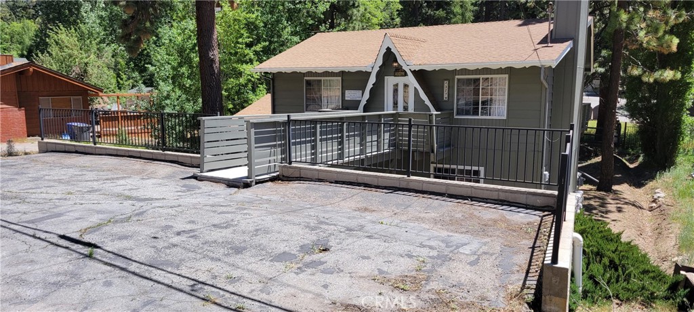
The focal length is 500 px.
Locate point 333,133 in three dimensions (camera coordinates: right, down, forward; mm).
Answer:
(-325, -542, 12227)

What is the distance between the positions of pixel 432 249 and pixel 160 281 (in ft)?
10.5

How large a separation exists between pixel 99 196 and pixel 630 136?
86.9 feet

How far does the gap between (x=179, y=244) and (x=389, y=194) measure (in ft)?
13.9

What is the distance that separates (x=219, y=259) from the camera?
5.82 meters

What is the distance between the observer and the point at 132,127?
1647 centimetres

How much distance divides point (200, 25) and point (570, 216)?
1167 cm

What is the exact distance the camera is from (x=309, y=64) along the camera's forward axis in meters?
17.8

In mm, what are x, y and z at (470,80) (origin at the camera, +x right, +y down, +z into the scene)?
(3780, -2309, 15195)

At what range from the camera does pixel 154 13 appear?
18.8m

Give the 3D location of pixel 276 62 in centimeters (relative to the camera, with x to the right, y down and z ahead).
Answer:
(-272, -360, 1909)

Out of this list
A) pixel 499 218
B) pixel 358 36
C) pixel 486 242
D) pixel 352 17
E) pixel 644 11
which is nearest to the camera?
pixel 486 242

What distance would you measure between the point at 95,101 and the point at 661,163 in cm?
3297

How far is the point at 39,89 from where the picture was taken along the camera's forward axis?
2508 centimetres

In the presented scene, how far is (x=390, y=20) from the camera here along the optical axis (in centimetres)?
4016

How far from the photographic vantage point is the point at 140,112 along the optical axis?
13.7m

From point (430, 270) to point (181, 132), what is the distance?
9971mm

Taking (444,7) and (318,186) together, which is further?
(444,7)

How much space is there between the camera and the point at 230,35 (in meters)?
25.3

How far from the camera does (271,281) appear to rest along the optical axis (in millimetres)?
5188

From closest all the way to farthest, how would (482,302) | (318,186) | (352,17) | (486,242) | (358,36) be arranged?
(482,302) → (486,242) → (318,186) → (358,36) → (352,17)

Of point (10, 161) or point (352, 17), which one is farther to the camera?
point (352, 17)

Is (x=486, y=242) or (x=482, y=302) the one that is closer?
(x=482, y=302)
